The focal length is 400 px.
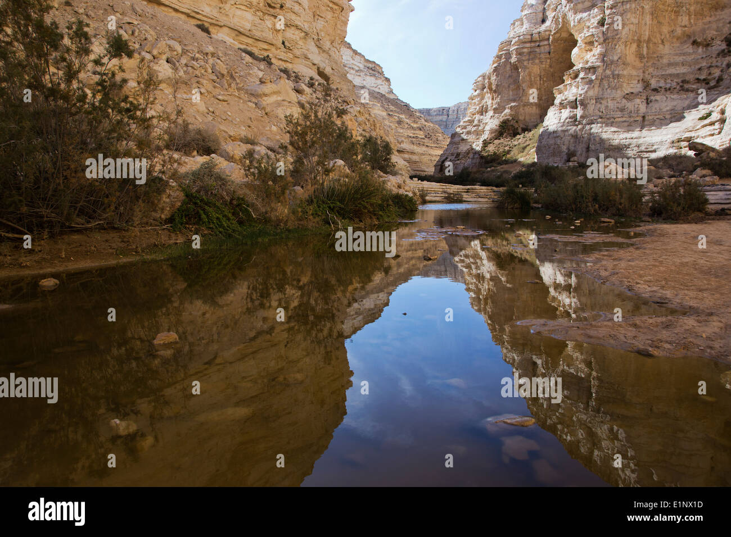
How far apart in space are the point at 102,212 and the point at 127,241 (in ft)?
1.87

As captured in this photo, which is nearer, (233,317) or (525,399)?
(525,399)

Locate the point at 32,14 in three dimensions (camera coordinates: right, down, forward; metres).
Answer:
(-4.76, -3.64, 5.76)

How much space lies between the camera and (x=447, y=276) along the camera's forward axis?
214 inches

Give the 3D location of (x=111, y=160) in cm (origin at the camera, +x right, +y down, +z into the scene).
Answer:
(-397, -168, 629)

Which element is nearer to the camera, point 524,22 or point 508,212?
point 508,212

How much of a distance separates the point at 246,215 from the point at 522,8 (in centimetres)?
6305

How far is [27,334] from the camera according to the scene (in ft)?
10.3

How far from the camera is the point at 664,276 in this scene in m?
4.61

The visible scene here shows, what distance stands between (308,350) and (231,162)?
1027 centimetres

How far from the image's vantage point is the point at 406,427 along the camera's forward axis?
6.49ft

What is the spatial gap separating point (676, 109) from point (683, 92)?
5.94 feet

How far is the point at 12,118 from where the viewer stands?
538 centimetres

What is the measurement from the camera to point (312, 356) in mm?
2797

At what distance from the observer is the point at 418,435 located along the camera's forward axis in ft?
6.23

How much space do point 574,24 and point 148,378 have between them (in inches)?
1887

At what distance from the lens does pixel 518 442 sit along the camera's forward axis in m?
1.84

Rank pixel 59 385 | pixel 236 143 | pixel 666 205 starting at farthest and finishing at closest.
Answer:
1. pixel 236 143
2. pixel 666 205
3. pixel 59 385

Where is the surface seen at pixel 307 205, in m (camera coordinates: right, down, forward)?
(-1.47, -1.62, 10.29)

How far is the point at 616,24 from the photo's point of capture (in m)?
31.8

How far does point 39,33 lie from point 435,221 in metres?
10.8

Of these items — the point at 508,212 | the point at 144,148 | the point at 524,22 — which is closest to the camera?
the point at 144,148

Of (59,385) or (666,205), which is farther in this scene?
(666,205)
